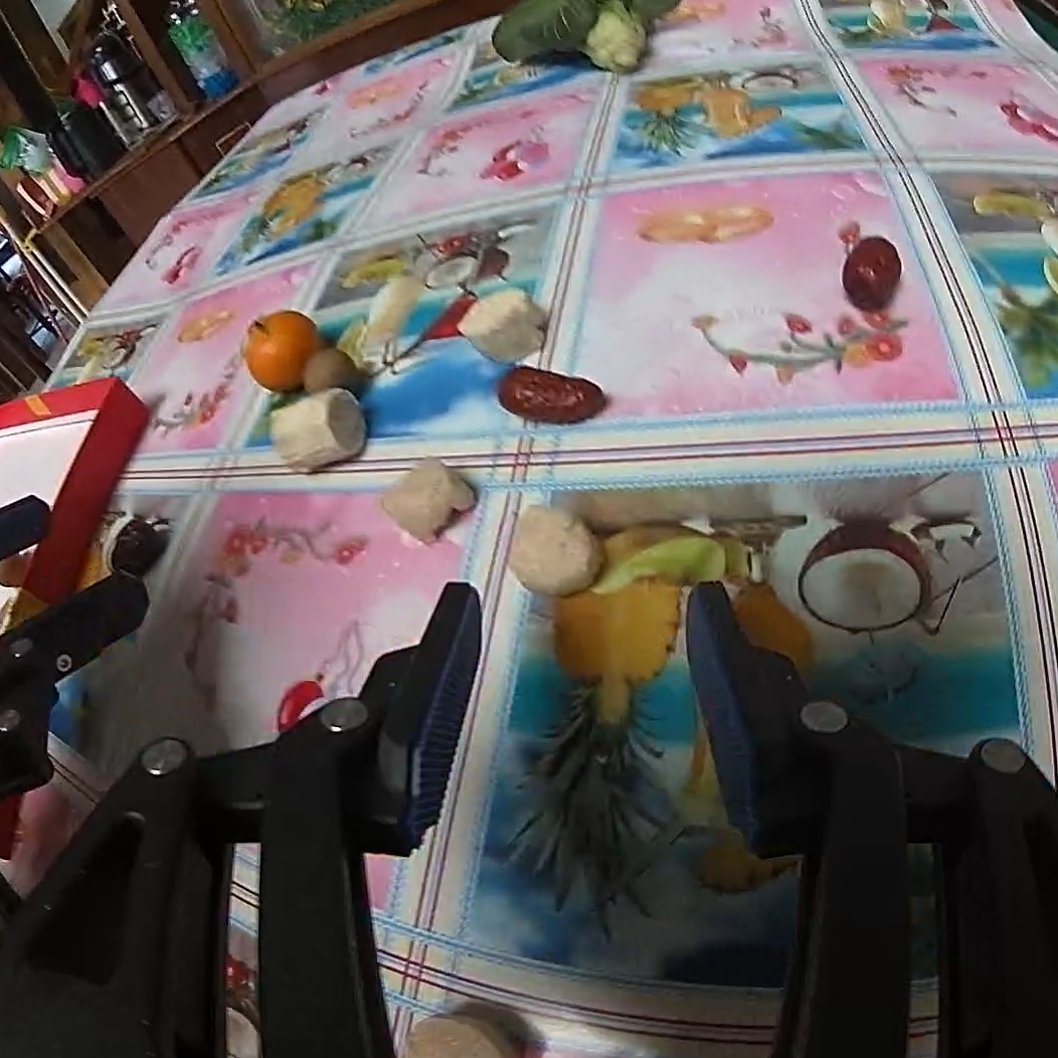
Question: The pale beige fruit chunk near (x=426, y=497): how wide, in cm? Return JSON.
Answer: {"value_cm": 2.3}

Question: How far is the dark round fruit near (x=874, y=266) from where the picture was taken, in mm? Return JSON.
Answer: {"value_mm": 176}

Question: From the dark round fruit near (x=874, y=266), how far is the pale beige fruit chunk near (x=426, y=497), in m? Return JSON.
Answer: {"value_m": 0.155}

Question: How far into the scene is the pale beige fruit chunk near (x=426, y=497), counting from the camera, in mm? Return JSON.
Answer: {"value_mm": 171}

